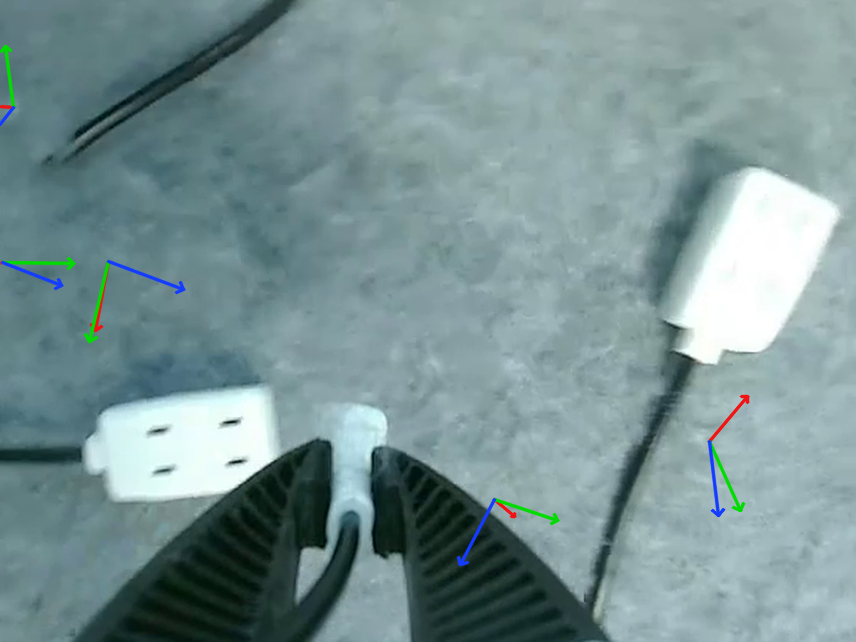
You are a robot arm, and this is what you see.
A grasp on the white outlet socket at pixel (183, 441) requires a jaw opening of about 1.2 in.
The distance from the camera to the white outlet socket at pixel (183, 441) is 7.7 in.
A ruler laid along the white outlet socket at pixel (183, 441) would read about 2.4 in.
